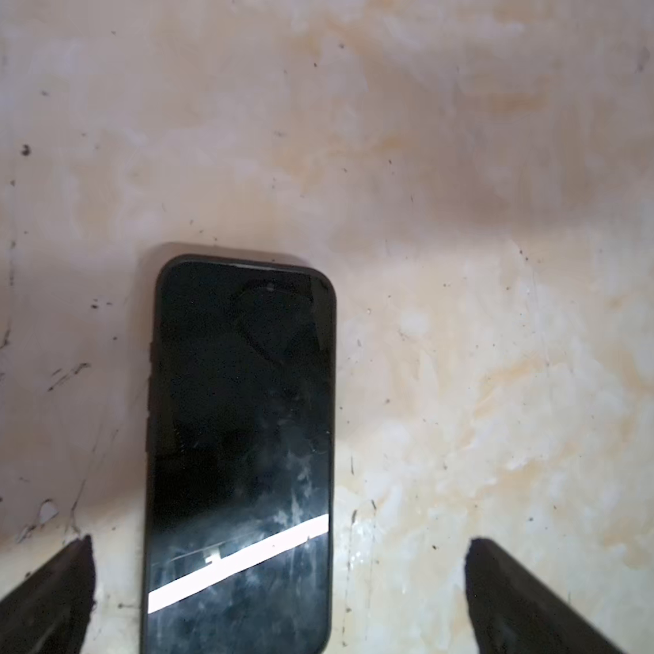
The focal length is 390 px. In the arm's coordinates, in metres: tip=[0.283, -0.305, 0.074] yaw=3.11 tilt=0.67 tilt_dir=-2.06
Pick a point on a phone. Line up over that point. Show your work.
Phone: pixel (239, 430)
Spot straight below the gripper: (226, 502)
Error right in the image ~ 0.005 m
Error up in the image ~ 0.026 m
Image right, in the arm's axes = (cos(yaw), sin(yaw)) = (cos(3.11), sin(3.11)) = (-1.000, 0.032)
Image up, in the arm's axes = (-sin(yaw), cos(yaw)) = (-0.032, -1.000)
Move = error right * image right + error up * image up = 0.005 * (-1.000, 0.032) + 0.026 * (-0.032, -1.000) = (-0.006, -0.026) m
Goal = tip + move = (0.283, -0.305) + (-0.006, -0.026) = (0.277, -0.331) m
Distance to move = sqrt((-0.006)**2 + (-0.026)**2) = 0.027 m
Already lined up (within 0.02 m)? 0.027 >= 0.02, so no
